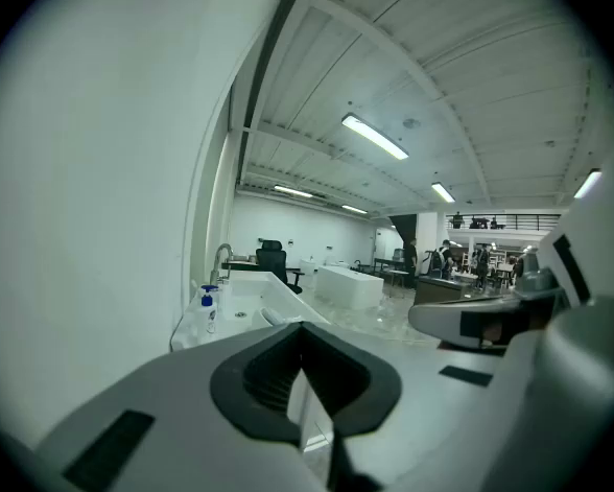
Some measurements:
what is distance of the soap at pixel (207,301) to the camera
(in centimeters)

37.2 cm

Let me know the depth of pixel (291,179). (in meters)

3.866 m

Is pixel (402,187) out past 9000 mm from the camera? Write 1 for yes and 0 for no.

0

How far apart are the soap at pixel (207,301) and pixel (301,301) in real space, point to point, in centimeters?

48.6 cm

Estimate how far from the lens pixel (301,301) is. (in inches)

30.4 in

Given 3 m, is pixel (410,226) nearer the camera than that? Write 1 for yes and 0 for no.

0

